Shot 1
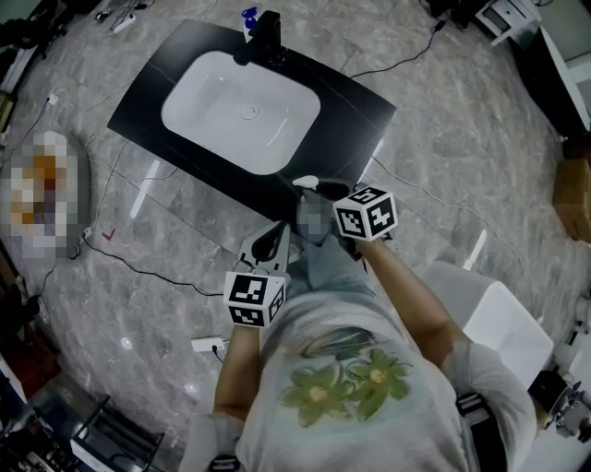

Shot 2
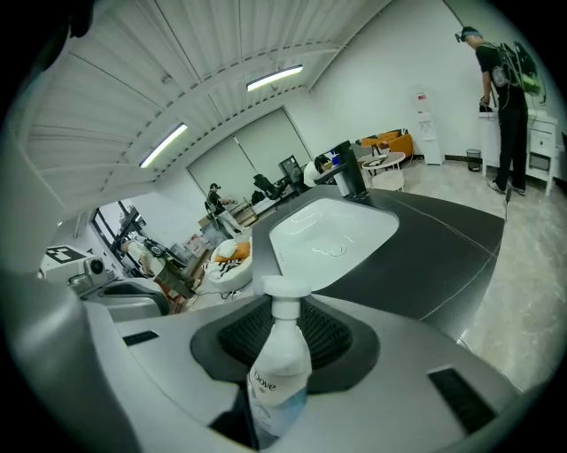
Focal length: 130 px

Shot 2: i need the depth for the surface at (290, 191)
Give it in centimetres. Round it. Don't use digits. Four hundred three centimetres
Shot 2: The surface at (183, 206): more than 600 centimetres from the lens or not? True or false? False
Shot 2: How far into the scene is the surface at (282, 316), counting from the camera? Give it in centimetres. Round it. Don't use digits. Ten centimetres
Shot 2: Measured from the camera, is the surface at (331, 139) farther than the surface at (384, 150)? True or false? True
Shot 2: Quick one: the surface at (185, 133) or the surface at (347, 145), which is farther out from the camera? The surface at (185, 133)
